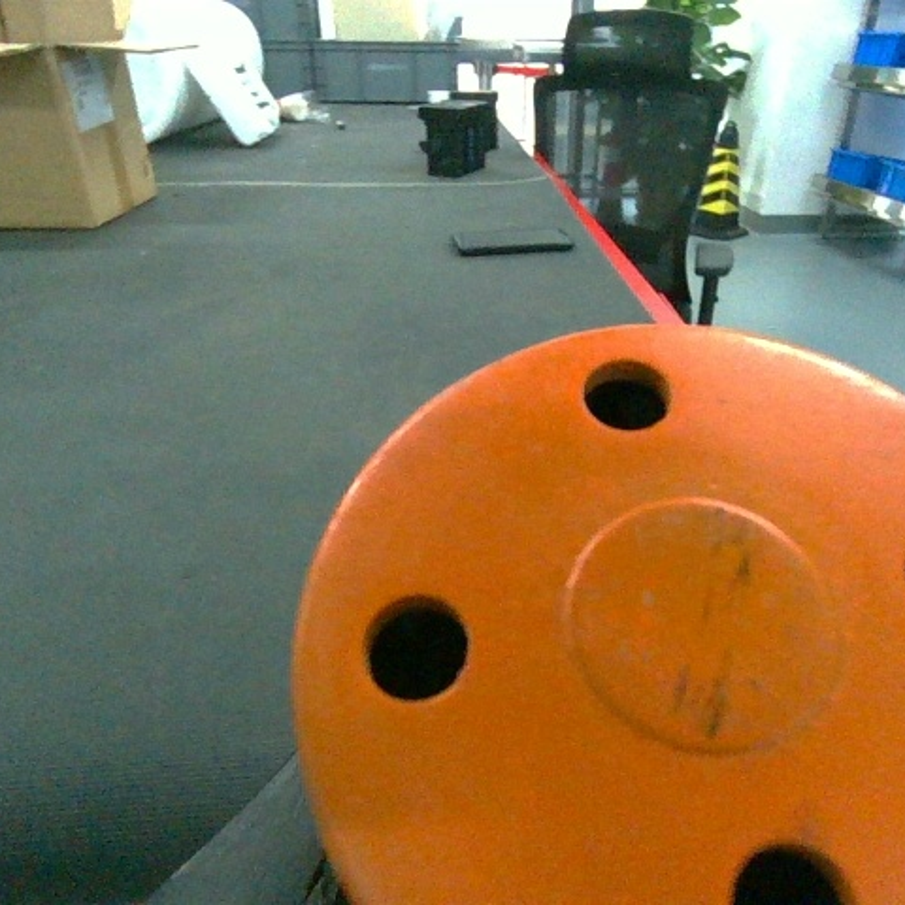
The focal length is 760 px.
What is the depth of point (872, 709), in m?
0.064
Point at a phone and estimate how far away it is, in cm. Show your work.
Pixel: (502, 240)
Edges: (455, 244), (570, 238)
Span in the image = √((570 - 455)² + (244 - 238)²) = 115 px
Actual span ≈ 17.0 cm
Depth = focal length · actual span / span in the image = 760 · 17.0 / 115 = 112.3 cm
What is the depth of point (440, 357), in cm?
75.2
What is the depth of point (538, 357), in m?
0.087
